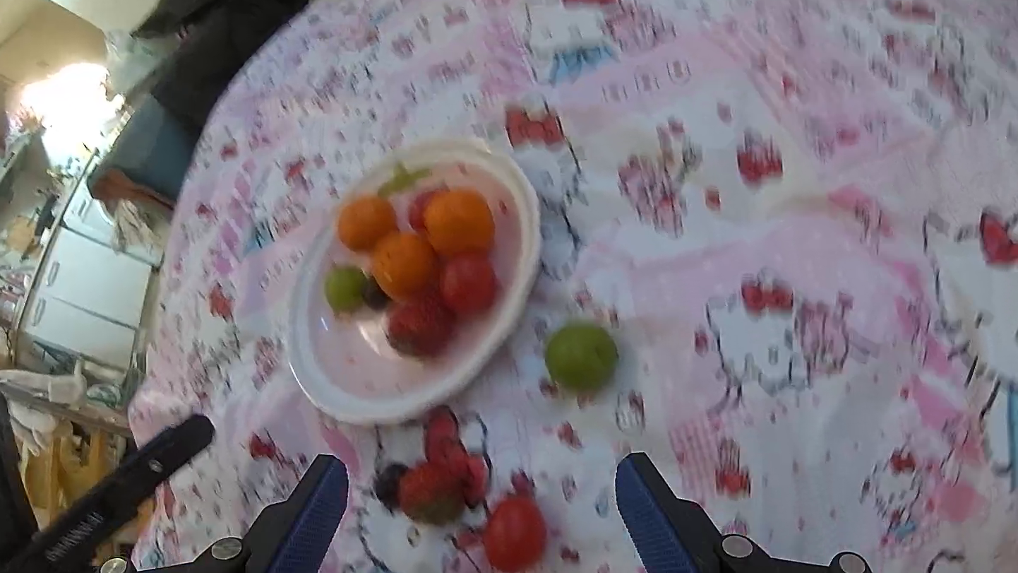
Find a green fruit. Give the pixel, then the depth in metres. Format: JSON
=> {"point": [580, 355], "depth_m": 0.185}
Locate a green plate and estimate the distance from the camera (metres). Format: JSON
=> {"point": null, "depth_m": null}
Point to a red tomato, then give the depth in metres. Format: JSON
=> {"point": [515, 534], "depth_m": 0.168}
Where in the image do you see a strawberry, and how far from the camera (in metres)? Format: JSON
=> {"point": [432, 493], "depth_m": 0.195}
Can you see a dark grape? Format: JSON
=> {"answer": true}
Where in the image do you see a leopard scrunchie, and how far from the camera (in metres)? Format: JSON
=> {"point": null, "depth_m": null}
